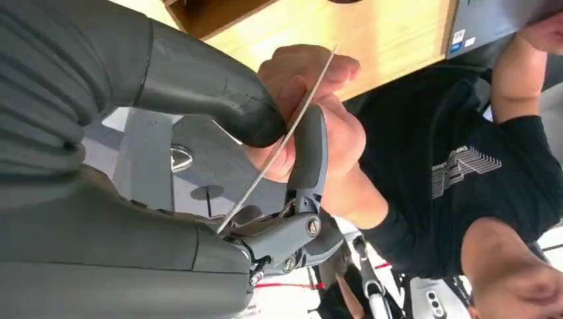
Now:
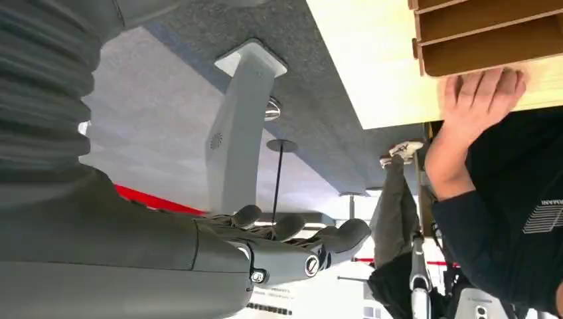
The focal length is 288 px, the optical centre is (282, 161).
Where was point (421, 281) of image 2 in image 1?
[374, 286]
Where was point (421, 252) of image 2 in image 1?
[366, 258]
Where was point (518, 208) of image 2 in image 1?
[413, 183]
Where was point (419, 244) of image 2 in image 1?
[362, 249]
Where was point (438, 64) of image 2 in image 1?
[208, 22]
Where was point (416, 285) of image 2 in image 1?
[370, 291]
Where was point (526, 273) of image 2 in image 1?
[438, 242]
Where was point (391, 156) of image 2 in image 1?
hidden
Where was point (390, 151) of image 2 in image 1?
hidden
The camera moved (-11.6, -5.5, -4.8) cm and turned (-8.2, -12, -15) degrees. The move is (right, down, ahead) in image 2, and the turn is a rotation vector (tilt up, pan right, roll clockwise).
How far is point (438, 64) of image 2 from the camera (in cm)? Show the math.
Same point in image 1: (208, 22)
Lens distortion: small
Without the rotation = (208, 22) rotated by (8.2, 12, 15) degrees = (312, -37)
Shift in x = 312 - 438 = -126 px
Pixels from centre = 312 - 282 = 30 px
Depth = (focal length * move right - pixels from centre * move ahead) / shift = (288 * (-11.6) - 30 * (-4.8)) / (-126) = (-3340.8 - (-144)) / (-126) = -3196.8 / (-126) = 25.4 cm
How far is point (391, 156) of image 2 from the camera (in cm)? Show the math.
Same point in image 1: hidden, so can't triangulate
Depth: about 250.0 cm
